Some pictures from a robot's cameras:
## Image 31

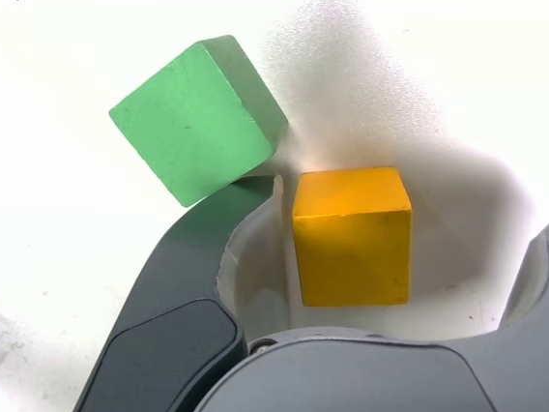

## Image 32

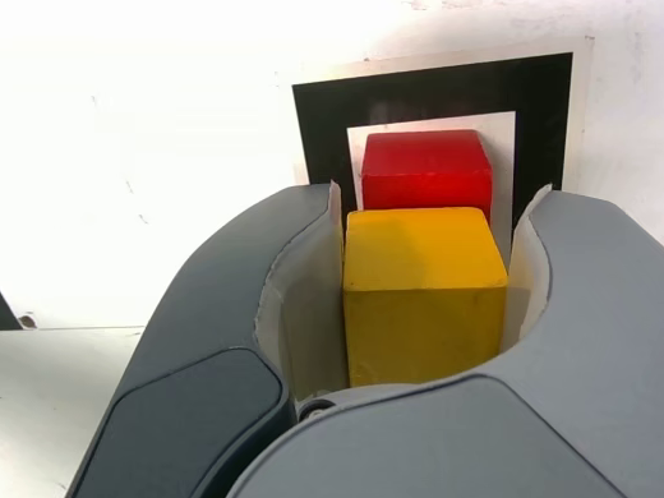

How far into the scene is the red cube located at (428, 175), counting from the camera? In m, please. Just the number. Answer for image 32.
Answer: 0.152
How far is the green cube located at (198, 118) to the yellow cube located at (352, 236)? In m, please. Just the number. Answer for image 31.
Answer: 0.062
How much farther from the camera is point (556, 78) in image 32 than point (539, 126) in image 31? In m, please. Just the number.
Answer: 0.027
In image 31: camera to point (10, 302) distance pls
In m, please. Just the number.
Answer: 0.225
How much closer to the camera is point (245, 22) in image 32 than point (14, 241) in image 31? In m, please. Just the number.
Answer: 0.031
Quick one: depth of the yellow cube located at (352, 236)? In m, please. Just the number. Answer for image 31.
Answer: 0.123
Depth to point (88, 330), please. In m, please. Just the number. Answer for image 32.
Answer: 0.261
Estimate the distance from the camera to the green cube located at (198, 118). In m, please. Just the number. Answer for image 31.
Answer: 0.117
